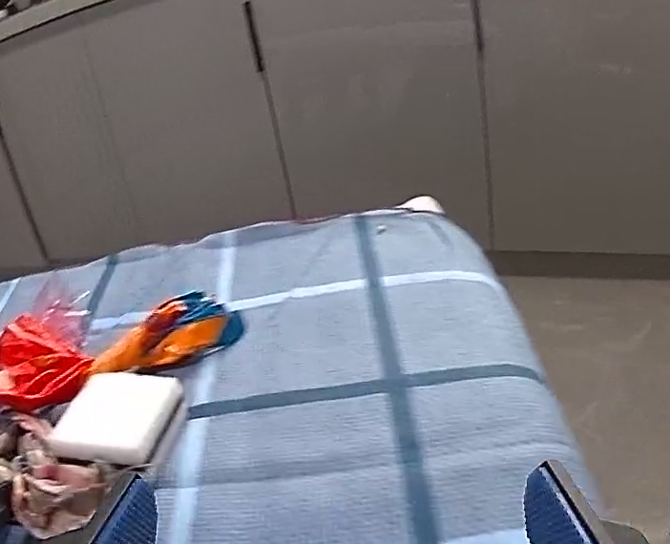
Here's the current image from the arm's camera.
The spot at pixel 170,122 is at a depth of 1270 millimetres.
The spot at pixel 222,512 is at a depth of 244 millimetres.
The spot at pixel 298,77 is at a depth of 1138 millimetres.
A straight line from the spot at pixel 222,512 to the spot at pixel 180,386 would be 78 millimetres long.
